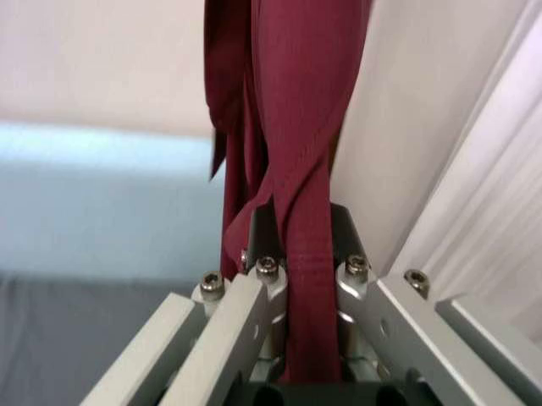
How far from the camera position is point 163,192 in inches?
29.96

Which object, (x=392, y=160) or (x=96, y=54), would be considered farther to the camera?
(x=392, y=160)

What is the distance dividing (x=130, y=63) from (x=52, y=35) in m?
0.174

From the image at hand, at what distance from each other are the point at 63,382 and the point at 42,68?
2.112 feet

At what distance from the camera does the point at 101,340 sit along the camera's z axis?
83.7 centimetres

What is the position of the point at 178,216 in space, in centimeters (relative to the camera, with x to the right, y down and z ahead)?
(-26.5, 2.5, 80.4)

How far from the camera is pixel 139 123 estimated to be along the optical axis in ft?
2.581

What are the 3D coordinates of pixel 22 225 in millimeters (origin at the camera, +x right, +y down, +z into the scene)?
(-736, 44, 812)

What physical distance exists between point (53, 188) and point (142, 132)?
0.856 feet

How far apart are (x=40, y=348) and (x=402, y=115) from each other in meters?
1.221

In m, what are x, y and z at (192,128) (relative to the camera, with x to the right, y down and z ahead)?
(-0.220, -0.169, 0.796)

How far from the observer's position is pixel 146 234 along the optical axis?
2.759ft

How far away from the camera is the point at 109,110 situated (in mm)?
760

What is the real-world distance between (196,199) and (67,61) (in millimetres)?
410

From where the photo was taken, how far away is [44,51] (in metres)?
0.667

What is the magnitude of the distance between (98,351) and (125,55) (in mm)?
646

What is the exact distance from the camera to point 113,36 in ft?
2.136

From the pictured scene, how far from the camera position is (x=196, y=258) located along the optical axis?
898 mm

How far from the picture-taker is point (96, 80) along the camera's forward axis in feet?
2.336
